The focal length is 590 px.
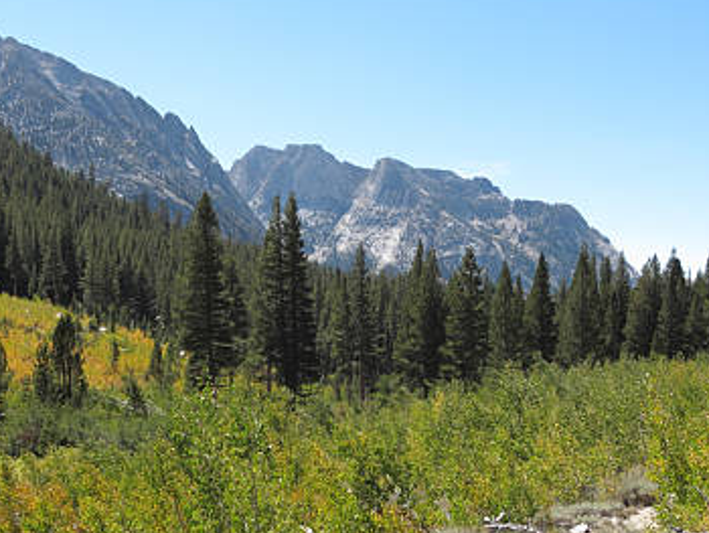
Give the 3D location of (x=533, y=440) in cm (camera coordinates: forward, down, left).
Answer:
(1731, 534, -546)

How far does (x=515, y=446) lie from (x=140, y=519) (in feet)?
34.8

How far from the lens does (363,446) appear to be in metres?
12.7

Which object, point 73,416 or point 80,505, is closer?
point 80,505

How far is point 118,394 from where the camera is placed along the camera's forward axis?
45780 mm

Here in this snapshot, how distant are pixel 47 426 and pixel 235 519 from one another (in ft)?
104

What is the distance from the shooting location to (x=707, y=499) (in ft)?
28.9

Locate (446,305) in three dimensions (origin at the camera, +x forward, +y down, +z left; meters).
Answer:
(53.54, 3.75, -8.44)

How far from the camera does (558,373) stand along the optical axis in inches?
1301

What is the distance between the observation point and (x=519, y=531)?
41.3ft

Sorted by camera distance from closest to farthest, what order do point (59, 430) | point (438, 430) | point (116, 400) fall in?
point (438, 430) < point (59, 430) < point (116, 400)

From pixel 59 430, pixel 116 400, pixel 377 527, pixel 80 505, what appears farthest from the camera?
pixel 116 400

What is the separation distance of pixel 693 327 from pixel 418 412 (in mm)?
55067

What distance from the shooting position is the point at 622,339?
2763 inches

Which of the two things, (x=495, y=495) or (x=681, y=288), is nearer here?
(x=495, y=495)

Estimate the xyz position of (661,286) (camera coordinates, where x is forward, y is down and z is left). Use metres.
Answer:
(72.04, 2.80, -37.86)

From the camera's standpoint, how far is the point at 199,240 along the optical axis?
3196 cm

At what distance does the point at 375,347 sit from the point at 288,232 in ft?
70.9

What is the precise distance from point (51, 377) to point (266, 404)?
3125cm

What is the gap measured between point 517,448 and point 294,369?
2097 centimetres

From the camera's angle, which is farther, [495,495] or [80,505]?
[80,505]

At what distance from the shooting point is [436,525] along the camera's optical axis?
12.4 meters

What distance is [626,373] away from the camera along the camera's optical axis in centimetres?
2587
